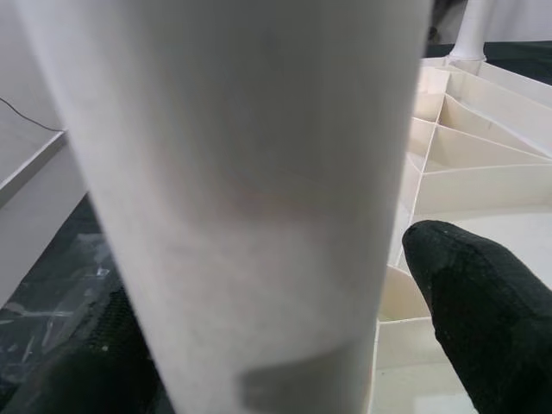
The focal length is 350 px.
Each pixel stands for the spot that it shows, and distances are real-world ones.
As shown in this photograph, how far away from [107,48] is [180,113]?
0.039 ft

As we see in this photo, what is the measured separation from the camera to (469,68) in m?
0.466

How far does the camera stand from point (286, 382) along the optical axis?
0.062 meters

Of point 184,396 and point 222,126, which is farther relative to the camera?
point 184,396

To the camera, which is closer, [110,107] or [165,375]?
[110,107]

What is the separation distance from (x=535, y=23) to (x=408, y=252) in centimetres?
107.4

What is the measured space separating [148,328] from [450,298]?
62mm

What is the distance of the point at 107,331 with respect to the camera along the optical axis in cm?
6.2

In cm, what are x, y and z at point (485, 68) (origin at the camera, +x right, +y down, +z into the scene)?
(27.3, -17.6, 45.8)

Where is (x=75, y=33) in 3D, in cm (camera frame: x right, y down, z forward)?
(-2.6, -2.1, 4.4)

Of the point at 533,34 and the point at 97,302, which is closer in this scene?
the point at 97,302

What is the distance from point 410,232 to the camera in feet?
0.317

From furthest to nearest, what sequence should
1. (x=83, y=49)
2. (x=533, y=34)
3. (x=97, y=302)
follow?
1. (x=533, y=34)
2. (x=97, y=302)
3. (x=83, y=49)

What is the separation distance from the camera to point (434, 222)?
92 millimetres

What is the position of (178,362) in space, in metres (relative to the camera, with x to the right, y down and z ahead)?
(-0.018, 0.030, 0.064)

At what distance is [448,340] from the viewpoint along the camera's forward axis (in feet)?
0.247

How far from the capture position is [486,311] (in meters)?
0.064

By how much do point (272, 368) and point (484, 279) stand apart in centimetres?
4.3

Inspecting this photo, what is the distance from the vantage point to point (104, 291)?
6.9cm

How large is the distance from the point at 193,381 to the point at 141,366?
1.1 cm

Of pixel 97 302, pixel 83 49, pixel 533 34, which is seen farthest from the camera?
pixel 533 34

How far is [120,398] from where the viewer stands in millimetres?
60
